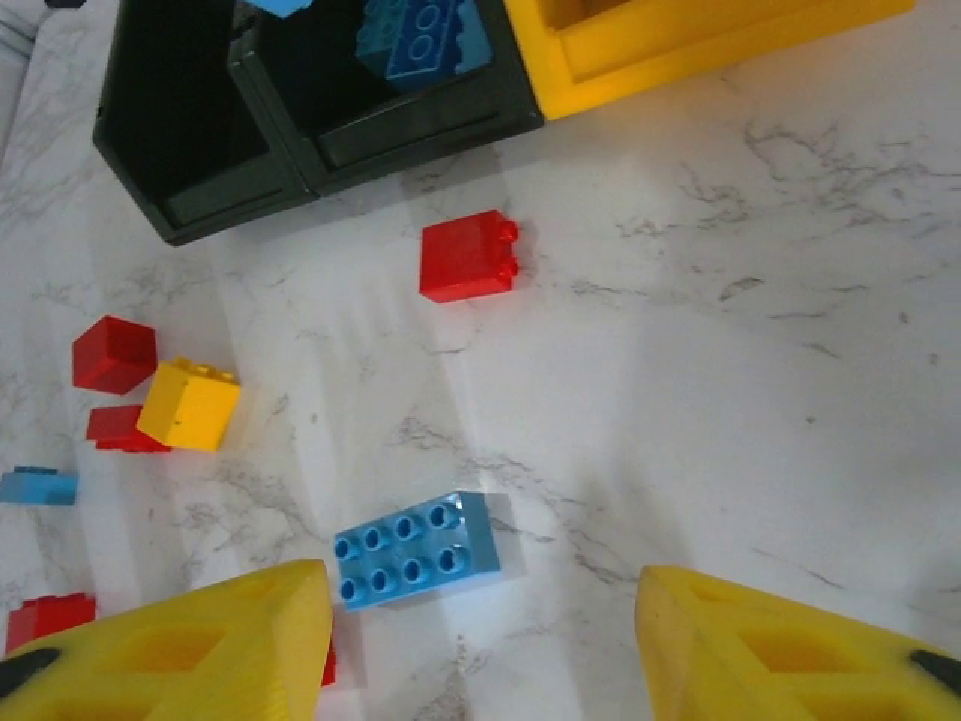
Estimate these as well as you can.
For alignment with the blue eight-stud brick at pixel <416, 549>, the direction of travel is left.
The gripper's remaining advance to be level with the blue eight-stud brick at pixel <416, 549> is 0.105 m.
